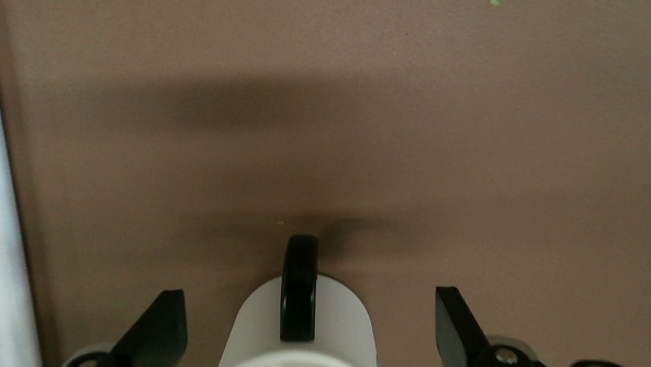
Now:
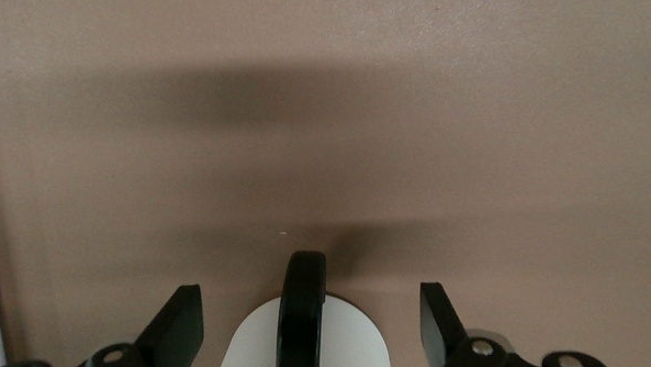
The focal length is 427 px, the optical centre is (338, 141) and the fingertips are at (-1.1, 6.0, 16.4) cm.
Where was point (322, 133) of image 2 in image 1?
[313, 136]
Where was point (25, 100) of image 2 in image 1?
[59, 112]
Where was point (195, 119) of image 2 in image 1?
[204, 126]
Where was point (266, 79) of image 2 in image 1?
[264, 92]
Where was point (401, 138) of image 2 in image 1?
[379, 141]
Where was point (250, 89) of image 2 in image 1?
[251, 100]
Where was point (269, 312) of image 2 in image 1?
[270, 289]
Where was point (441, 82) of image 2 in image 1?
[411, 94]
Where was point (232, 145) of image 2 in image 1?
[235, 147]
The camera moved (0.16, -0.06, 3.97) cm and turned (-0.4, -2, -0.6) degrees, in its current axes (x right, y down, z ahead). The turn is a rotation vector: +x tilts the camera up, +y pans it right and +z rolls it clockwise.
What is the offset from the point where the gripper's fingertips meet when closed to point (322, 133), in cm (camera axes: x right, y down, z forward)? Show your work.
Match in image 1: (313, 136)
Lens distortion: small
Corrected for the turn = (313, 136) rotated by (0.4, 2, 0.6) degrees = (328, 133)
Shift in x = 328 - 322 = 6 px, too small to triangulate
Depth ≈ 20.3 cm
Right of the camera = (x - centre x) * depth / focal length = (322 - 338) * 20.3 / 427 = -0.8 cm
Down from the camera = (y - centre y) * depth / focal length = (133 - 141) * 20.3 / 427 = -0.4 cm
From the fingertips = (right, down, depth) - fingertips = (-0.8, -0.4, 20.3) - (-1.1, 6.0, 16.4) = (0.3, -6.4, 3.9) cm
Between the fingers? no
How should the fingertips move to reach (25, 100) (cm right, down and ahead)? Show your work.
Match in image 1: (59, 112)
Lens distortion: small
Corrected for the turn = (59, 112) rotated by (0.4, 2, 0.6) degrees = (80, 107)
Shift in x = 80 - 25 = 55 px
Pixels from centre = 80 - 338 = -258 px
Depth = (focal length * move right - pixels from centre * move ahead) / shift = (427 * 0.16 - (-258) * 3.97) / 55 = (68.32 - (-1024.26)) / 55 = 1092.58 / 55 = 19.9 cm
Right of the camera ≈ -14.8 cm
Down from the camera ≈ -1.9 cm
From the fingertips = (right, down, depth) - fingertips = (-14.8, -1.9, 19.9) - (-1.1, 6.0, 16.4) = (-13.7, -7.9, 3.5) cm
Between the fingers? no
